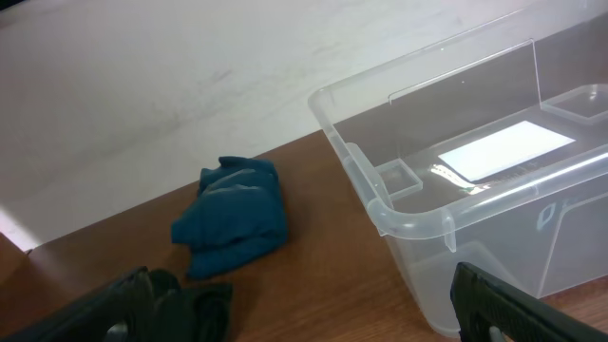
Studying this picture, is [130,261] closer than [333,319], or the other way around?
[333,319]

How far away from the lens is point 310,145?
0.593 m

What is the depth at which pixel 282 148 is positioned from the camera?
63.1 cm

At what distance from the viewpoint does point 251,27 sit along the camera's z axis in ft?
1.767

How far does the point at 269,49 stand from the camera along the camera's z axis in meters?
0.559

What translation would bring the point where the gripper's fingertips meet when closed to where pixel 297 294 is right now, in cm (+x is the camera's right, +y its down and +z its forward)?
(-0.7, 8.9, 21.5)

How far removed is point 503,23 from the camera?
0.369 meters

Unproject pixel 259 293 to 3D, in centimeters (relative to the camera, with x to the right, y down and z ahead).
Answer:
(-4.9, 13.0, 32.9)

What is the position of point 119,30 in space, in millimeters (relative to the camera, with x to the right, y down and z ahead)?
(-315, -239, 516)

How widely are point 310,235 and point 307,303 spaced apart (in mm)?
95

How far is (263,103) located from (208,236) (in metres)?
0.320

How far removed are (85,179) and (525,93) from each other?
0.781m

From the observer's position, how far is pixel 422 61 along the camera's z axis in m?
0.376

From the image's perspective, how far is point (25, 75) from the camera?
20.70 inches

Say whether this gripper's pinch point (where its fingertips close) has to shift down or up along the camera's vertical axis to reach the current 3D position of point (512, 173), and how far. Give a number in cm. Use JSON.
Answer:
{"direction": "up", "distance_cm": 3.2}

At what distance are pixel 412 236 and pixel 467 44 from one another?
0.324 m

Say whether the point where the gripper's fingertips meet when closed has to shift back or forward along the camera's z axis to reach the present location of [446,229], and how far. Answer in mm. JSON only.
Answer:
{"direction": "forward", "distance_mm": 52}

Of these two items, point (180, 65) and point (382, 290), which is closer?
point (382, 290)

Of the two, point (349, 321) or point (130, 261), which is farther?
point (130, 261)

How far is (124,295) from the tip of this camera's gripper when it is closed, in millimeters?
49

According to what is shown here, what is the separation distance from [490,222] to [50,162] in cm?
73.6

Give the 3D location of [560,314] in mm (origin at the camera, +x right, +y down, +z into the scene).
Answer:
(53, 29, 63)

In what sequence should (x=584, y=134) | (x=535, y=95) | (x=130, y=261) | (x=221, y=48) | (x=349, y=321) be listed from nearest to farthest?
(x=349, y=321)
(x=584, y=134)
(x=535, y=95)
(x=130, y=261)
(x=221, y=48)

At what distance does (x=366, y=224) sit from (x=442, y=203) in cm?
8.7

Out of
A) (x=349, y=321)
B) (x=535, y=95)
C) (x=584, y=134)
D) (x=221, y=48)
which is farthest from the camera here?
(x=221, y=48)

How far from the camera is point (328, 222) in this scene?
38.5cm

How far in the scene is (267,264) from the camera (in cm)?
36.1
